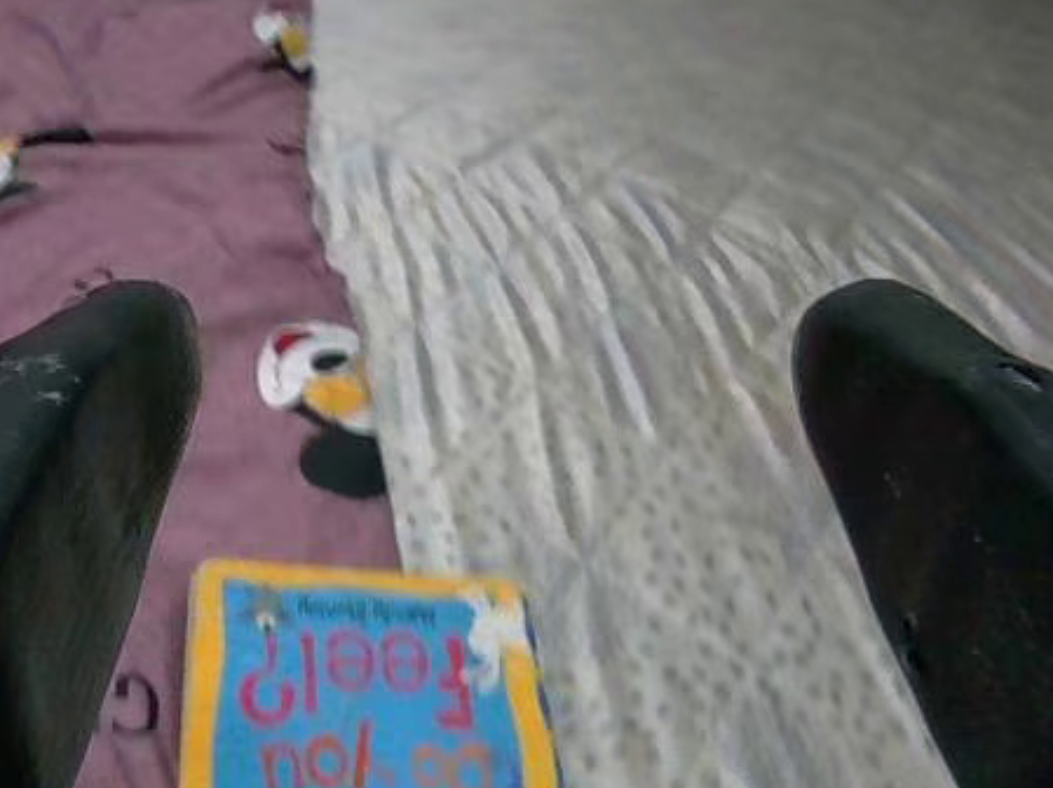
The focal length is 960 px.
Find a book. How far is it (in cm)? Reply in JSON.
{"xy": [359, 716], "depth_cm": 40.3}
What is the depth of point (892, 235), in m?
0.80
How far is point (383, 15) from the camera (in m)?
1.03
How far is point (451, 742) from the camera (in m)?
0.41
